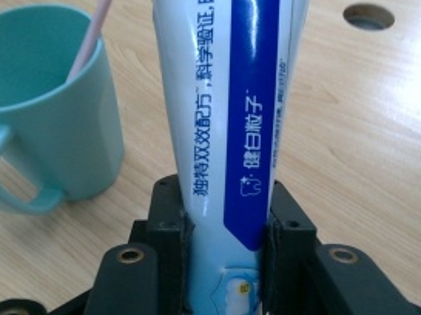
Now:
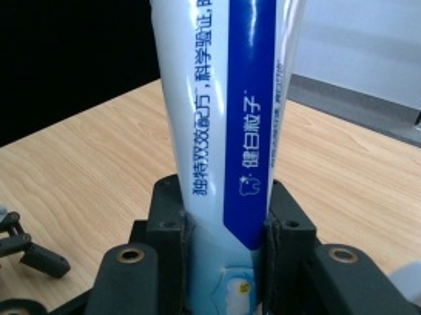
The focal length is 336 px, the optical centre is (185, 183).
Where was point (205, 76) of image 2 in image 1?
moved
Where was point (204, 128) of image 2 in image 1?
moved
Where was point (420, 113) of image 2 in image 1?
out of view
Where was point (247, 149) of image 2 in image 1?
moved
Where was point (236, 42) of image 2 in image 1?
moved
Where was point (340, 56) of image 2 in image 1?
out of view
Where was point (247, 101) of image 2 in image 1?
moved
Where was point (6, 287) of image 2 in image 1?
out of view
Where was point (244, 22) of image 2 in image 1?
moved
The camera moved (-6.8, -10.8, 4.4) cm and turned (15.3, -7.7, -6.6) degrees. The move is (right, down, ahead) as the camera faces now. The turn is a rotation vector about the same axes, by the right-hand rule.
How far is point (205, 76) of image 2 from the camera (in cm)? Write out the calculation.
Same point in image 1: it moved, so can't triangulate
Depth by eye ≈ 7.4 cm
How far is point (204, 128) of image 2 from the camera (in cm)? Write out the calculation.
Same point in image 1: it moved, so can't triangulate
Depth by eye ≈ 7.7 cm
